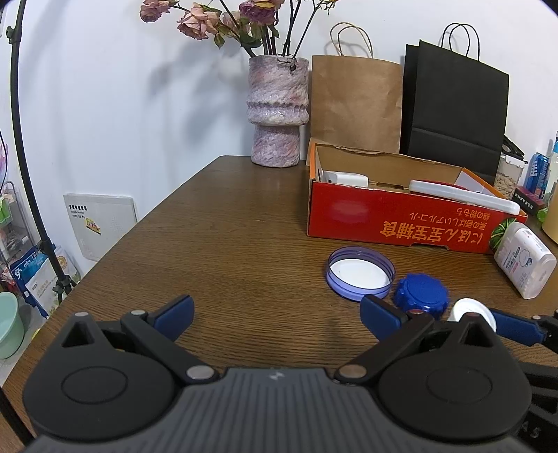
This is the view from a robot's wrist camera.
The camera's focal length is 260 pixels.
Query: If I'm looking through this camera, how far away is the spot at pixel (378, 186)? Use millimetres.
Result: 474 millimetres.
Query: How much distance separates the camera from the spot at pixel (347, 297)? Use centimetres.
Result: 21.8 centimetres.
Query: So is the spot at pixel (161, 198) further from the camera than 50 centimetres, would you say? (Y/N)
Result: Y.
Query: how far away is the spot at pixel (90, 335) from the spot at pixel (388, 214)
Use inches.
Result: 11.2 inches.
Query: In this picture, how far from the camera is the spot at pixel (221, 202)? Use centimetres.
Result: 38.5 centimetres.
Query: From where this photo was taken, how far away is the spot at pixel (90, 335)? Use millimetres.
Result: 68 millimetres.
